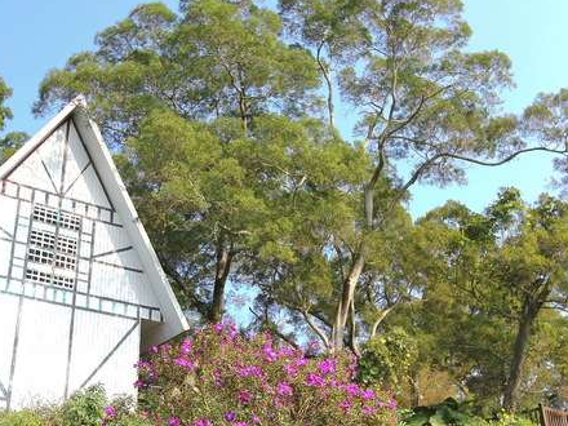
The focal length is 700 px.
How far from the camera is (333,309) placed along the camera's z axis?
72.3ft

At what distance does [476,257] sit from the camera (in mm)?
19168

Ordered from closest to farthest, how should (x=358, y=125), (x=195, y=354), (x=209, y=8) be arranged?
(x=195, y=354), (x=209, y=8), (x=358, y=125)

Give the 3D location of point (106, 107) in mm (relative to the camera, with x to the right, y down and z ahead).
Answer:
(-4848, -2872, 19094)

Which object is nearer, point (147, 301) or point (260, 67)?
point (147, 301)

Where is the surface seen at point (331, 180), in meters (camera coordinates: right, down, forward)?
(1.22, -0.85, 18.26)

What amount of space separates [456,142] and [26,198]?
12.5 meters

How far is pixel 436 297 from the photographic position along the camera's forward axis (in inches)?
854

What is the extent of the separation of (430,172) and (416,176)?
0.57 meters

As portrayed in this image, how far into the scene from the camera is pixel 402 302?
2380 cm

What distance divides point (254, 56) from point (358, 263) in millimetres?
6486

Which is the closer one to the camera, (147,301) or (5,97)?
(147,301)

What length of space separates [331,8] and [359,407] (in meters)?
17.1

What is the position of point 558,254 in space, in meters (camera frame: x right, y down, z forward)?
(7.14, 1.10, 18.51)

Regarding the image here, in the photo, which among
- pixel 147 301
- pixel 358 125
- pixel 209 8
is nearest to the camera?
pixel 147 301

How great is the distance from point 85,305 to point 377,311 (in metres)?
11.3

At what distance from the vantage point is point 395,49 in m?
21.5

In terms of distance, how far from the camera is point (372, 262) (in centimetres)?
2050

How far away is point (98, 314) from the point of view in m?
14.8

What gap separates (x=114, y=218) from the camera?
51.9 feet

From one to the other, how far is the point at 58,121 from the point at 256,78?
662cm

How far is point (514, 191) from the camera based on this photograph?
64.3 feet

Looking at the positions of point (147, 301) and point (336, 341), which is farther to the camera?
point (336, 341)
